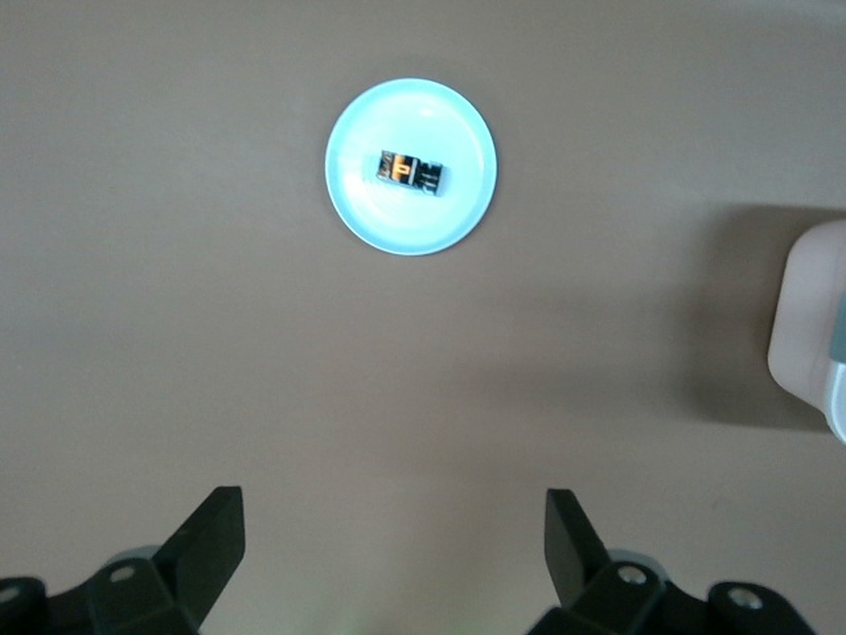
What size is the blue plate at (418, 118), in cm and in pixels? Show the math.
Actual span ≈ 18.6 cm
Opposite edges: (411, 78), (411, 254)
Apparent span = 254 - 78 = 176 px
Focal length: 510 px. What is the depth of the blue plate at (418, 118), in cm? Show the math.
Distance = focal length × actual span / apparent span = 510 × 18.6 / 176 = 53.9 cm
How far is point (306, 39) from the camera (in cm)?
55.3
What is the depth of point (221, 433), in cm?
63.4
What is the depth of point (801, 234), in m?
0.57
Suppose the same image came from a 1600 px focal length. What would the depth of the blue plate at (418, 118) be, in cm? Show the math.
Distance = focal length × actual span / apparent span = 1600 × 18.6 / 176 = 169.1 cm
